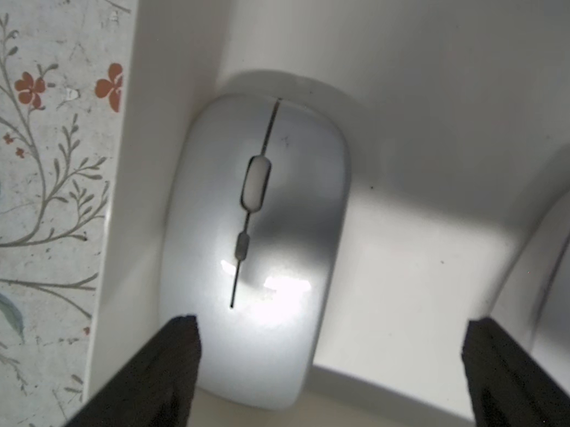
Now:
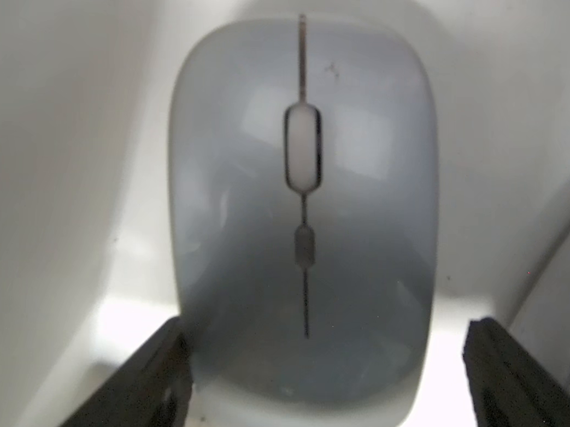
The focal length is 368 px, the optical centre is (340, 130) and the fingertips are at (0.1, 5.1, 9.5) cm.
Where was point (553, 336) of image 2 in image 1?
[520, 307]
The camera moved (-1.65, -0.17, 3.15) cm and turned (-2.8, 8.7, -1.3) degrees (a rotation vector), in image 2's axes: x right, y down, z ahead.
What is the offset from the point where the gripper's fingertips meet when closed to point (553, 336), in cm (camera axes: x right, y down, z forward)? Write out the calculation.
Same point in image 1: (520, 307)
Lens distortion: small
Corrected for the turn = (520, 307) rotated by (2.8, -8.7, 1.3) degrees = (449, 279)
Parallax in x = 449 − 553 = -104 px
Pixels from centre = 449 − 340 = 109 px
Depth = (focal length × move right − pixels from centre × move ahead) / parallax = (368 × (-1.65) − 109 × 3.15) / (-104) = (-607.2 − 343.35) / (-104) = -950.55 / (-104) = 9.1 cm
Right of the camera ≈ 5.3 cm
Down from the camera ≈ 4.8 cm
Offset = (right, down, depth) − fingertips = (5.3, 4.8, 9.1) − (0.1, 5.1, 9.5) = (5.2, -0.3, -0.4) cm
Would closing now pinch that exact spot? no
